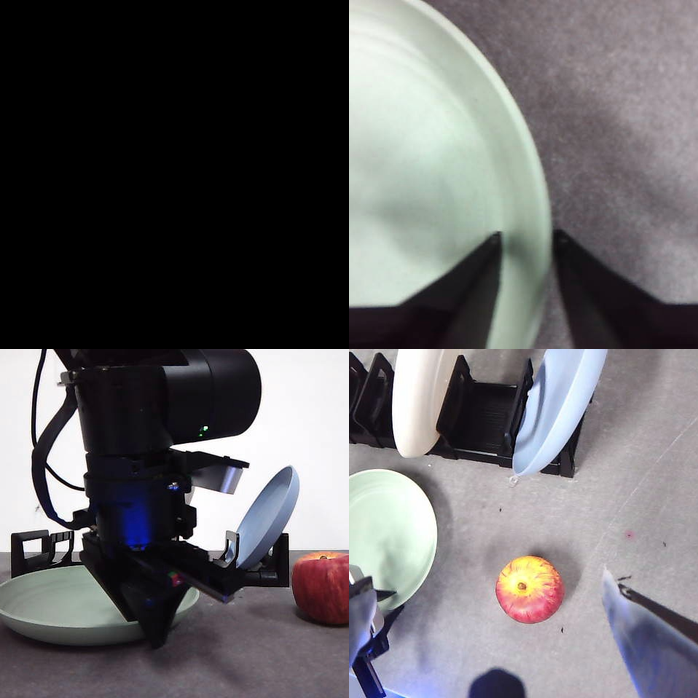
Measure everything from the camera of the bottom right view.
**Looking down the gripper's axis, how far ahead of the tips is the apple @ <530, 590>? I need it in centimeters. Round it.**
17 cm.

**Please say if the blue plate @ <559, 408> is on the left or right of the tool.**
Right.

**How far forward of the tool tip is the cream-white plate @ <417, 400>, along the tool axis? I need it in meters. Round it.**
0.22 m.

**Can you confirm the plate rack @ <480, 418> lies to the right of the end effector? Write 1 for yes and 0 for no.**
0

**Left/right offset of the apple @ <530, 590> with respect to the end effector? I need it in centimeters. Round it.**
Right 4 cm.

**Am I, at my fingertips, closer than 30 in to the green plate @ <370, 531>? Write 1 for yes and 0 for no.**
1

